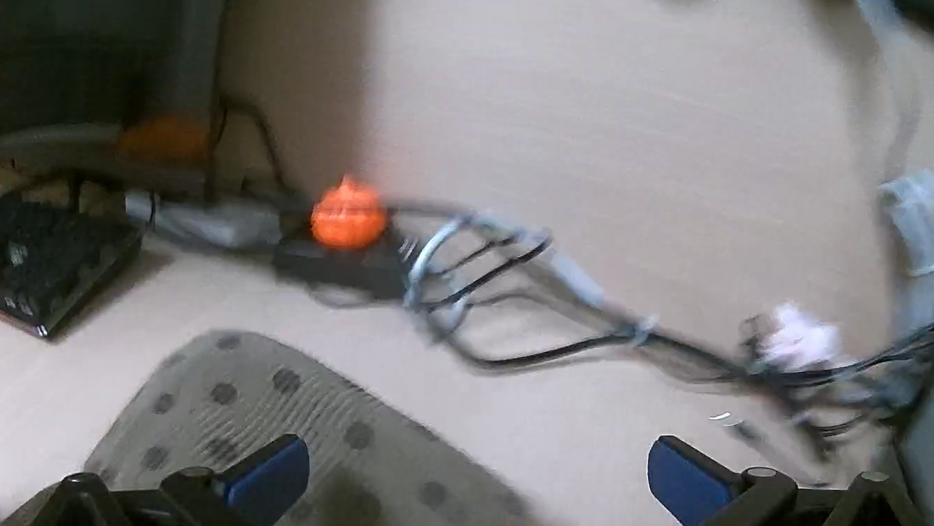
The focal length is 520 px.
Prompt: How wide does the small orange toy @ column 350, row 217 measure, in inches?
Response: 2.2

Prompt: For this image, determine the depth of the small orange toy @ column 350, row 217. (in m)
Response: 0.382

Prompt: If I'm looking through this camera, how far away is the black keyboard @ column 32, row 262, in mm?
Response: 314

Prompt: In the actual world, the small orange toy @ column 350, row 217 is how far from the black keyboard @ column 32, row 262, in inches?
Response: 11.2

